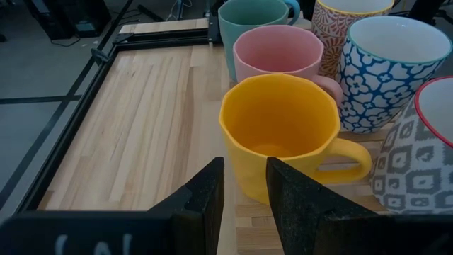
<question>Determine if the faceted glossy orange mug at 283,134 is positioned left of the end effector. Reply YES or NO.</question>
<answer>NO</answer>
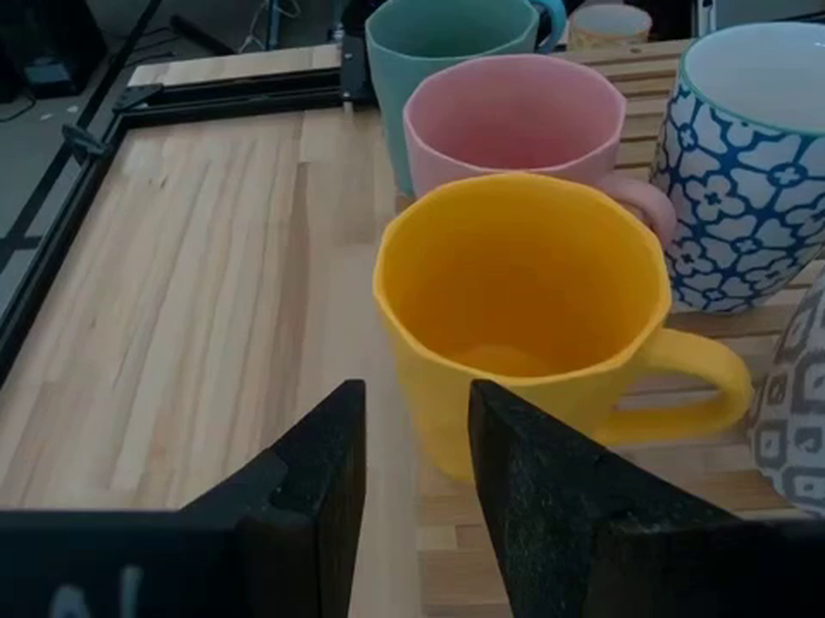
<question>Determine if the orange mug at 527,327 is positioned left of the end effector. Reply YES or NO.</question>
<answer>NO</answer>
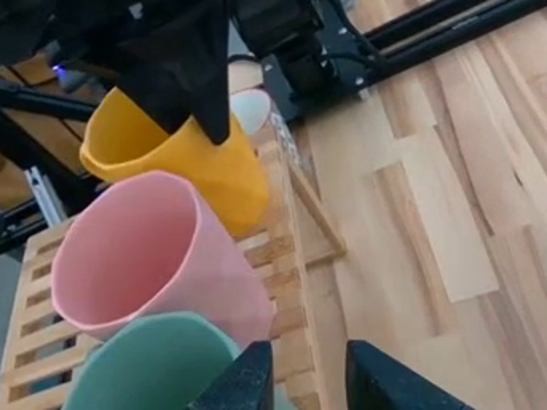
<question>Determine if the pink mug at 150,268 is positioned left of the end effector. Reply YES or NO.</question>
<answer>YES</answer>
